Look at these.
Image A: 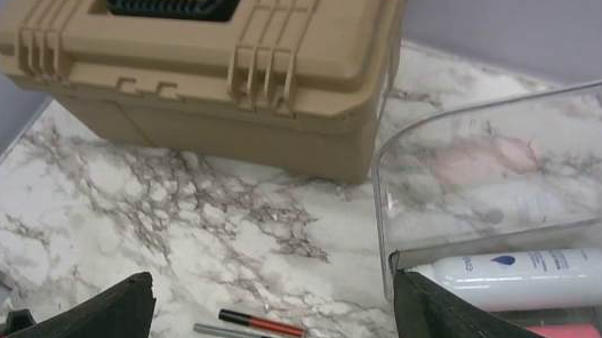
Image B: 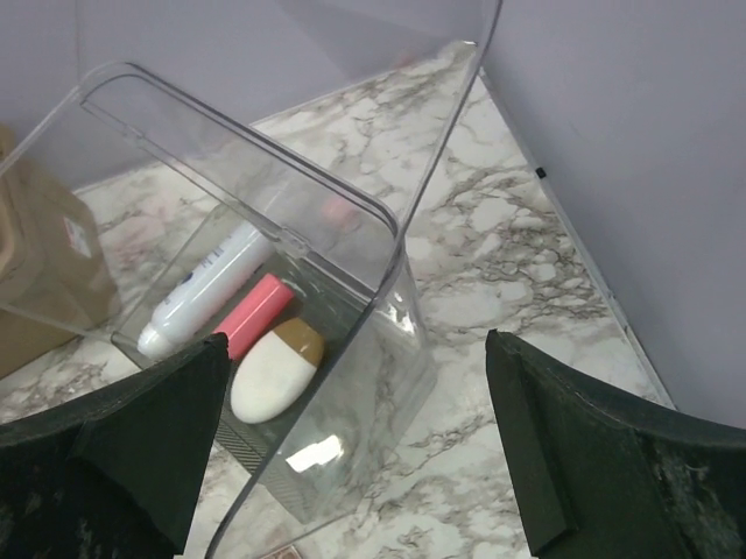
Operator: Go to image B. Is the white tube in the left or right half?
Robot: Left.
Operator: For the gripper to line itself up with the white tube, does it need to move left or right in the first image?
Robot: Right.
